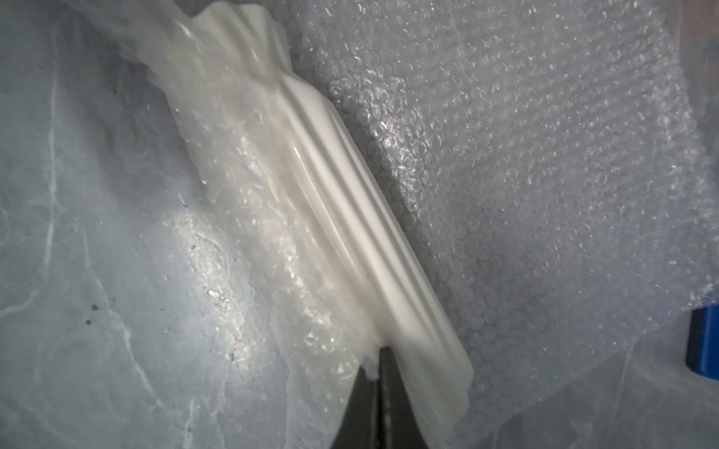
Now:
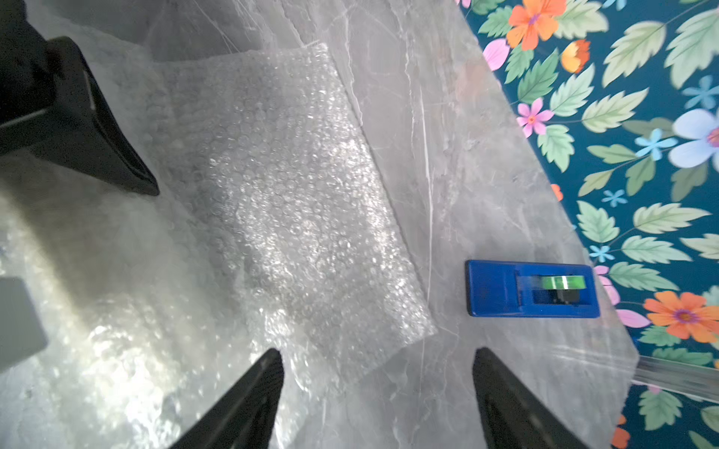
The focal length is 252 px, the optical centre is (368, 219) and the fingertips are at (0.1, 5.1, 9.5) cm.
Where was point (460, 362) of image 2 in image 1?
[662, 426]
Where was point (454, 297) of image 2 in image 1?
[671, 340]
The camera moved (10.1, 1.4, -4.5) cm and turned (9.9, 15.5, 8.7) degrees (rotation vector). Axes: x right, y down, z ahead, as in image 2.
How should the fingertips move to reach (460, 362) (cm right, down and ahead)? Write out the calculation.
In image 1: (662, 426)
Lens distortion: small
Corrected for the turn = (662, 426) rotated by (-9.9, -15.5, -8.7) degrees = (587, 404)
Parallax in x = 587 - 460 = 127 px
Pixels from centre = 587 - 368 = 219 px
Depth = (focal length * move right - pixels from centre * move ahead) / parallax = (252 * 10.1 - 219 * (-4.5)) / 127 = (2545.2 - (-985.5)) / 127 = 3530.7 / 127 = 27.8 cm
Right of the camera: about 10.1 cm
Down from the camera: about 14.7 cm
From the fingertips = (right, down, depth) - fingertips = (10.1, 14.7, 27.8) - (0.1, 5.1, 9.5) = (10.0, 9.6, 18.3) cm
Between the fingers? no
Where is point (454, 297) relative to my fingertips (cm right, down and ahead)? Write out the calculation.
In image 1: (671, 340)
Lens distortion: small
Corrected for the turn = (671, 340) rotated by (-9.9, -15.5, -8.7) degrees = (571, 324)
Parallax in x = 571 - 454 = 117 px
Pixels from centre = 571 - 368 = 203 px
Depth = (focal length * move right - pixels from centre * move ahead) / parallax = (252 * 10.1 - 203 * (-4.5)) / 117 = (2545.2 - (-913.5)) / 117 = 3458.7 / 117 = 29.6 cm
Right of the camera: about 10.0 cm
Down from the camera: about 8.6 cm
From the fingertips = (right, down, depth) - fingertips = (10.0, 8.6, 29.6) - (0.1, 5.1, 9.5) = (9.9, 3.5, 20.1) cm
Between the fingers? no
